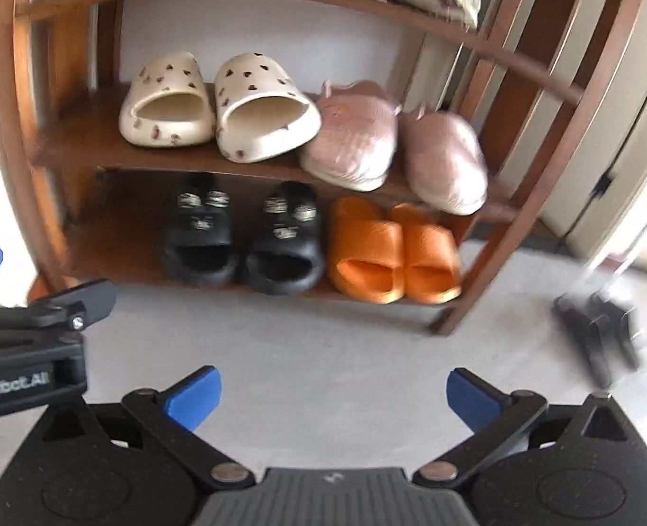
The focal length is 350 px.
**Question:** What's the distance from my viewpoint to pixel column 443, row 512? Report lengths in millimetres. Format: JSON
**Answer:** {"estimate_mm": 42}

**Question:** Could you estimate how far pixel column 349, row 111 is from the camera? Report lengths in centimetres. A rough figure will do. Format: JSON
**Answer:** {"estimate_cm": 38}

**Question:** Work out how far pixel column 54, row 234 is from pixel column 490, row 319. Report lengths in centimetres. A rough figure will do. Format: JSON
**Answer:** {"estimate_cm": 79}

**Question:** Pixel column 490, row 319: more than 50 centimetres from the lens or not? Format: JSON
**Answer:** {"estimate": true}

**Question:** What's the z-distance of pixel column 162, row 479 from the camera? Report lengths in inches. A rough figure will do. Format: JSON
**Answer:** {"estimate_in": 2}

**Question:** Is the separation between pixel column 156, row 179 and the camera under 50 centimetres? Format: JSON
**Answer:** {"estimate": false}

